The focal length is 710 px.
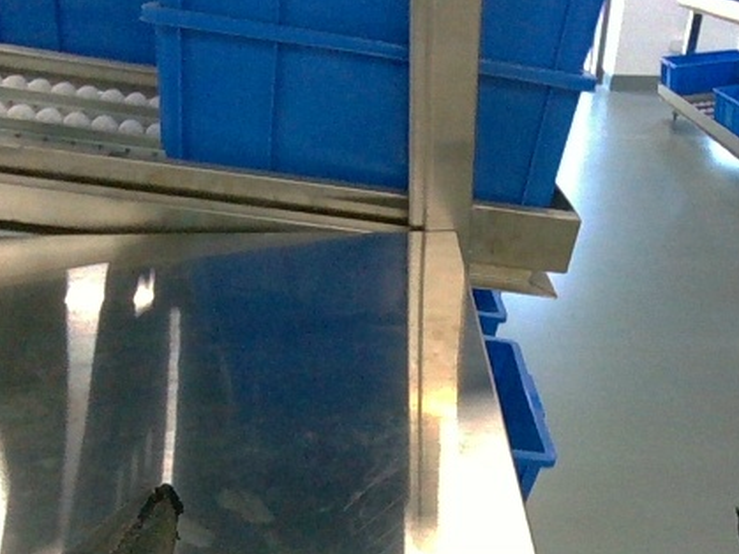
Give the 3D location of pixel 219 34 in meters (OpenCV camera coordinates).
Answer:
(-0.157, -0.253, 0.774)

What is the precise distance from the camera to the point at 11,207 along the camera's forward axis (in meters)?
0.772

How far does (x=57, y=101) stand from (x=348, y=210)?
54.4 cm

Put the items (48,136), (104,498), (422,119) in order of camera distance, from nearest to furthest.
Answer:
(104,498), (422,119), (48,136)

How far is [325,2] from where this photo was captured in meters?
0.756

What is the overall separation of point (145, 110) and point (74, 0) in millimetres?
275

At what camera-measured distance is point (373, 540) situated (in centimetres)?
36.2

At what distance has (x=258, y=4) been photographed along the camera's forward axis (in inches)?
30.03

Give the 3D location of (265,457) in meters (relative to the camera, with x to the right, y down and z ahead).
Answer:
(-0.064, 0.111, 0.426)

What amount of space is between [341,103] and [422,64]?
0.454ft

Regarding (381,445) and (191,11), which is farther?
(191,11)

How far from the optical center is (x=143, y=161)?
79.2 centimetres

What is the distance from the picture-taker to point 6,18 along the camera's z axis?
1.221m

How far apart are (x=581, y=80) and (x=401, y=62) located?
188 mm

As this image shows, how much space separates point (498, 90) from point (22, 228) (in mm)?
541

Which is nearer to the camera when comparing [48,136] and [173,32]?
[173,32]

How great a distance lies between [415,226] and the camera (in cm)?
75.7

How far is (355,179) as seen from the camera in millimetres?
832

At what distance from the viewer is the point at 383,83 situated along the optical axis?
78.1 centimetres

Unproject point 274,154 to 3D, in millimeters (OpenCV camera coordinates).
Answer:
(-108, -138, 829)

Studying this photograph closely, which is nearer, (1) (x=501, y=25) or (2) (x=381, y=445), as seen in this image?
(2) (x=381, y=445)

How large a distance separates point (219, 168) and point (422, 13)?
0.278 m

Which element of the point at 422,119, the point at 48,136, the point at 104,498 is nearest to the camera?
the point at 104,498
